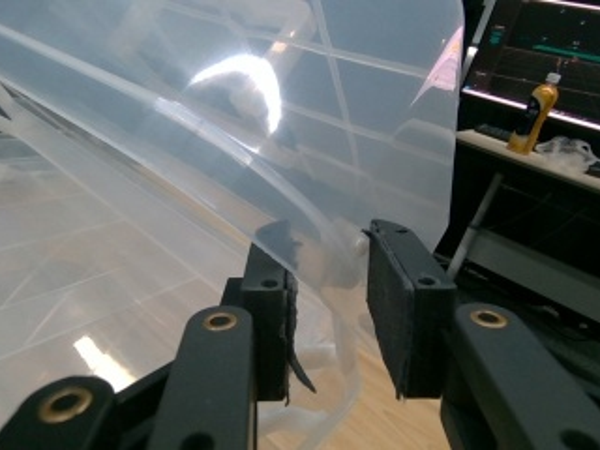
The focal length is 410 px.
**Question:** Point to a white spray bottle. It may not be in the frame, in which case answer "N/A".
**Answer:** N/A

**Question:** The surface at 576,66: how much farther than the surface at 270,297 (m)?
**Answer:** 1.23 meters.

**Question:** Tell me the distance from the camera to the yellow bottle. Use m. It may not be in the frame, in which case answer "N/A".
**Answer:** 1.12 meters.

